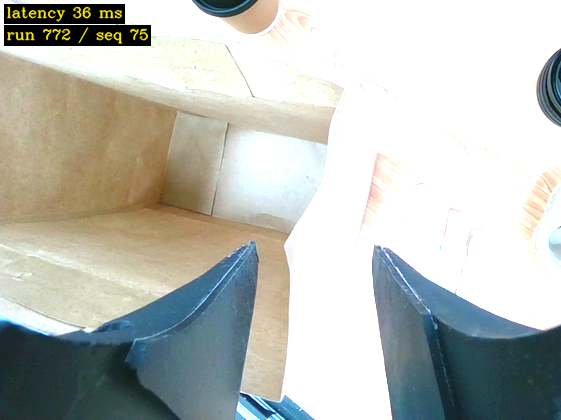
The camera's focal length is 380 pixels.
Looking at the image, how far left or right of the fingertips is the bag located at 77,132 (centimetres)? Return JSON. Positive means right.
{"right_cm": -21.3}
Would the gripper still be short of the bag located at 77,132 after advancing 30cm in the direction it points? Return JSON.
{"result": false}
